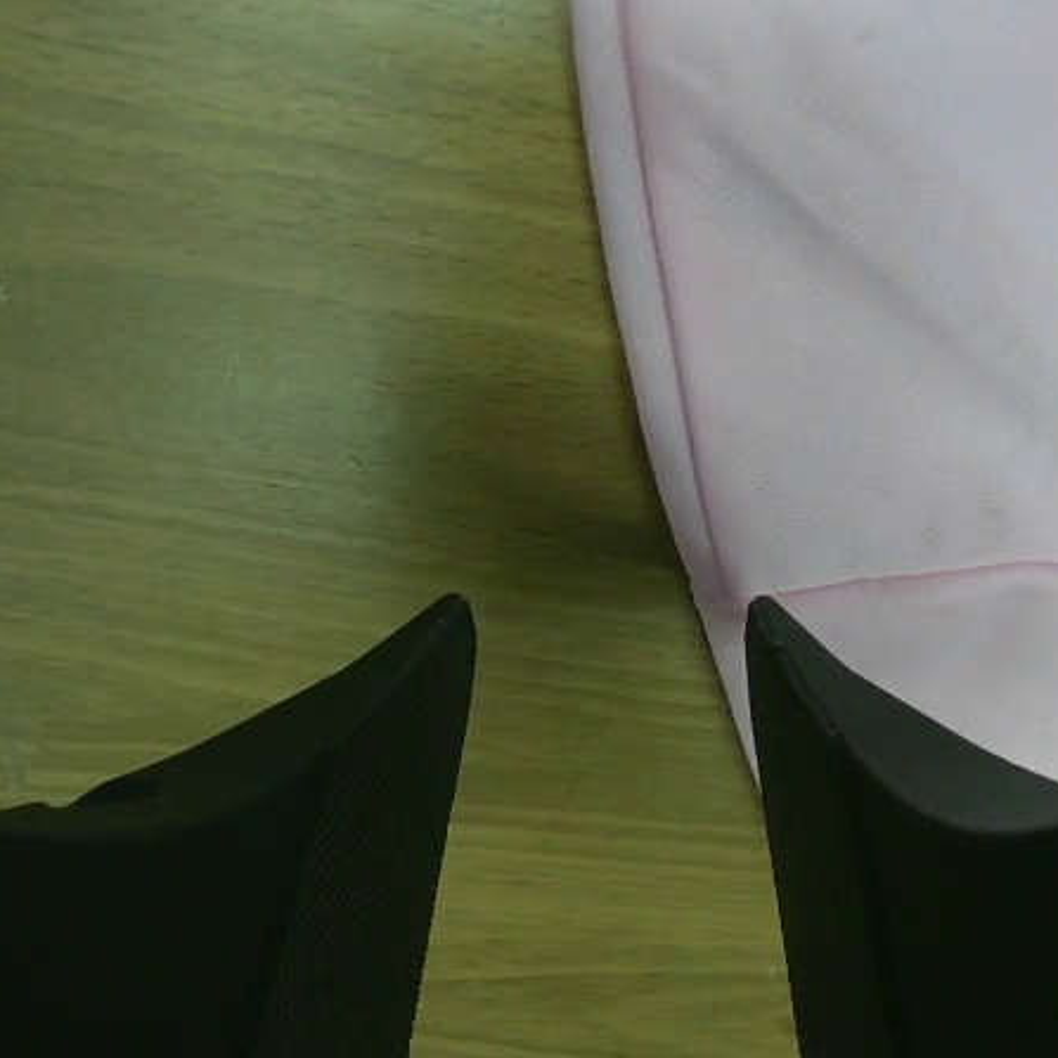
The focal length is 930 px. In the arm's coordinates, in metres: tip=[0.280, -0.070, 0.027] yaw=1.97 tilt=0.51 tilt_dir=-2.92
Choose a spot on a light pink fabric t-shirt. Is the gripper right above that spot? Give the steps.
Light pink fabric t-shirt: at (997, 218)
Spot straight below the gripper: (597, 572)
Gap right in the picture ≈ 0.063 m
Gap up in the picture ≈ 0.060 m
Picture right, in the arm's axes = (cos(yaw), sin(yaw)) = (cos(1.97), sin(1.97)) = (-0.389, 0.921)
Picture up, in the arm's axes = (-sin(yaw), cos(yaw)) = (-0.921, -0.389)
Move = gap right × picture right + gap up × picture up = 0.063 × (-0.389, 0.921) + 0.060 × (-0.921, -0.389) = (-0.080, 0.035) m
Target = tip + move = (0.280, -0.070) + (-0.080, 0.035) = (0.200, -0.035) m
Length of the move = √((-0.080)² + 0.035²) = 0.087 m
Lined up (within 0.02 m)? 0.087 ≥ 0.02, so no
